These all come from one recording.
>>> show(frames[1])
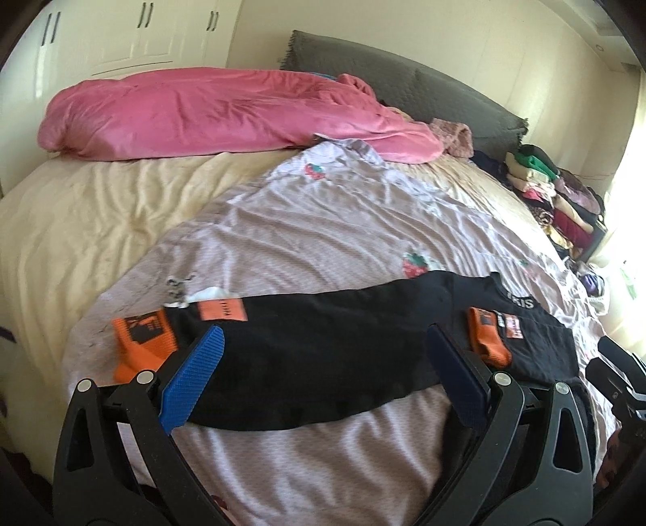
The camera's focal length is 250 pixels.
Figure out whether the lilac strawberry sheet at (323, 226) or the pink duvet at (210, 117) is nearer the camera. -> It's the lilac strawberry sheet.
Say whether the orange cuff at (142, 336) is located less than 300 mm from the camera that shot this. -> Yes
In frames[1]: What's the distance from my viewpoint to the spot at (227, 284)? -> Somewhere near 247 mm.
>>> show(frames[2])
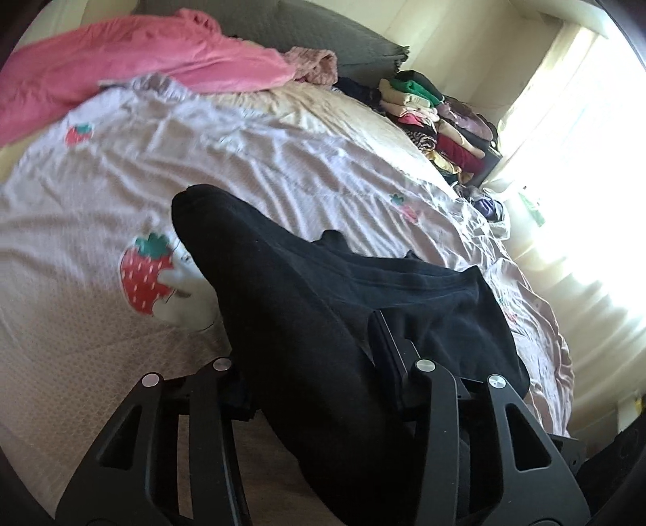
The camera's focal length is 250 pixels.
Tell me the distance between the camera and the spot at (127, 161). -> About 207 mm from the camera.
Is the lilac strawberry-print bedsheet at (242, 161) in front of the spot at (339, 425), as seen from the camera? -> No
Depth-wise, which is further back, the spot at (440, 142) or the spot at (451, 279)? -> Farther: the spot at (440, 142)
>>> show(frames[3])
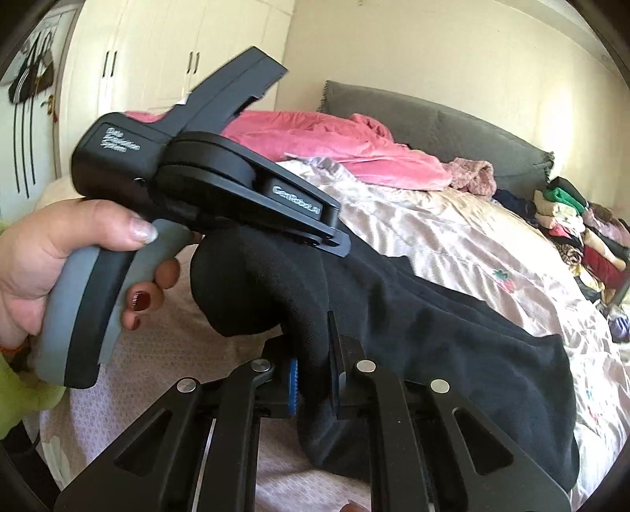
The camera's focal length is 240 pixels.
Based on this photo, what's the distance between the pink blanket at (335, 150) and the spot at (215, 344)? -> About 769 mm, straight-line.
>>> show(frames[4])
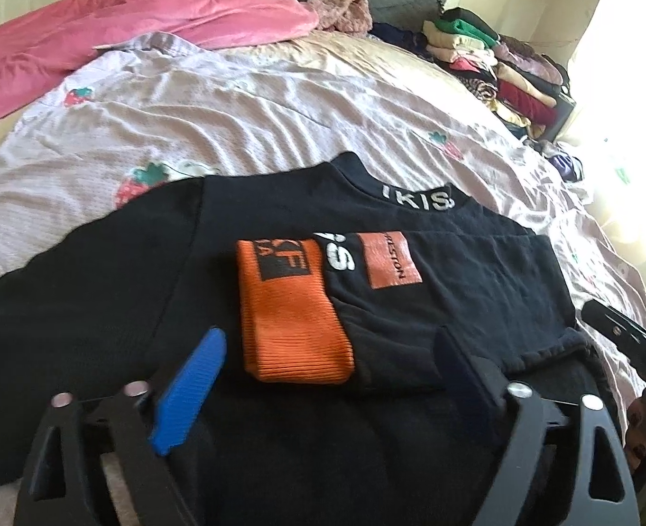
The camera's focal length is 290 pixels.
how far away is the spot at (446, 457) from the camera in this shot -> Roughly 124 mm from the viewpoint.
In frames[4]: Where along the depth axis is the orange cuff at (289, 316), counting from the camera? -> Looks like 152 mm.
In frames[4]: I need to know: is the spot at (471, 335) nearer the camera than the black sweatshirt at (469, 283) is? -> Yes
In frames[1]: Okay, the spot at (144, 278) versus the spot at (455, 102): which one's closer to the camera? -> It's the spot at (144, 278).
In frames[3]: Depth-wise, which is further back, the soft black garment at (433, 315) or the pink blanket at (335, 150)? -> The pink blanket, it's more distant.
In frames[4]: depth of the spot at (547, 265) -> The camera is 259 mm from the spot at (547, 265).
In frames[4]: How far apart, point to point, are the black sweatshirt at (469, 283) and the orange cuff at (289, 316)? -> Roughly 150 mm in a straight line.
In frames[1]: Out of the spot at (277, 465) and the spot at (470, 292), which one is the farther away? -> The farther one is the spot at (470, 292).
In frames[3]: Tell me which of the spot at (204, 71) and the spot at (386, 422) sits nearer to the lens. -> The spot at (386, 422), by the look of it.
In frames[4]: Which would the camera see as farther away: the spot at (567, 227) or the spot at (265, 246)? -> I'd go with the spot at (567, 227).
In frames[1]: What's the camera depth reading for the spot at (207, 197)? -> About 376 mm from the camera.
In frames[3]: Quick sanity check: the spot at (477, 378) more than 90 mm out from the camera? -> Yes
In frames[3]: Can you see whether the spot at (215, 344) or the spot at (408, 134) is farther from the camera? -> The spot at (408, 134) is the farther one.
